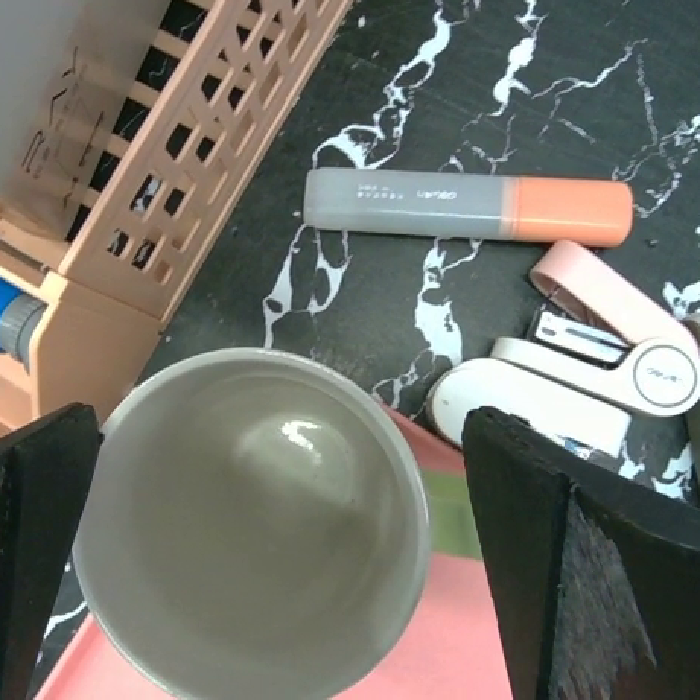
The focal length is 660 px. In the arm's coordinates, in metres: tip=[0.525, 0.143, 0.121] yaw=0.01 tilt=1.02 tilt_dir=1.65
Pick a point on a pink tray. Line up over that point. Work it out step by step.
Pink tray: pixel (445, 662)
Going straight down, the gripper lands at: (316, 426)
Offset right in the image ≈ 0.046 m
Offset up in the image ≈ -0.084 m
Image right, in the arm's axes = (cos(yaw), sin(yaw)) = (cos(0.01), sin(0.01)) = (1.000, 0.010)
Image up, in the arm's axes = (-sin(yaw), cos(yaw)) = (-0.010, 1.000)
Move = offset right · image right + offset up · image up = 0.046 · (1.000, 0.010) + (-0.084) · (-0.010, 1.000) = (0.047, -0.084) m
New position = tip + move = (0.525, 0.143) + (0.047, -0.084) = (0.572, 0.059) m
Length of the move = √(0.047² + (-0.084)²) = 0.096 m
Lined up already (within 0.02 m)? 0.096 ≥ 0.02, so no
